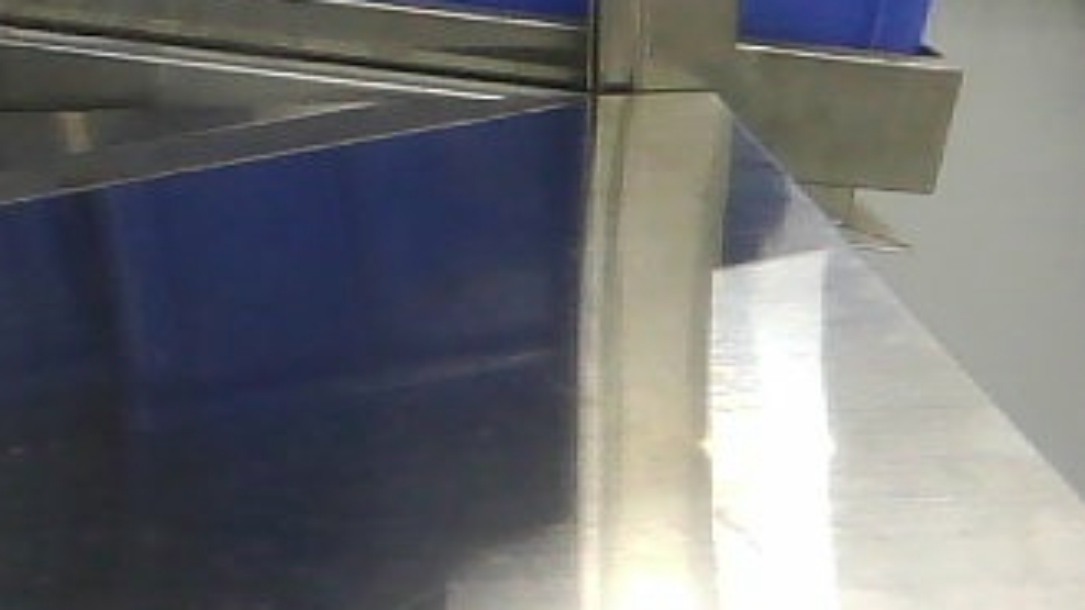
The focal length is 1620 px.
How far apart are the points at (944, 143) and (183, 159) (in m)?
0.393
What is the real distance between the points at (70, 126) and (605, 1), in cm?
25.9
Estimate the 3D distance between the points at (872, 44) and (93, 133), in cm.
40.1
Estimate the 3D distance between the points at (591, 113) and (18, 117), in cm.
27.5
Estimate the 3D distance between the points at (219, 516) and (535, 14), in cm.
49.3
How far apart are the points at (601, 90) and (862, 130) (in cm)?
15.1
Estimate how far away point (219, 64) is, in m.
0.787
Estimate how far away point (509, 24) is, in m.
0.815
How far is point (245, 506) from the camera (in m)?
0.400
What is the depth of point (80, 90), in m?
0.762
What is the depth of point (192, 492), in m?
0.407
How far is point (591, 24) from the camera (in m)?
0.789
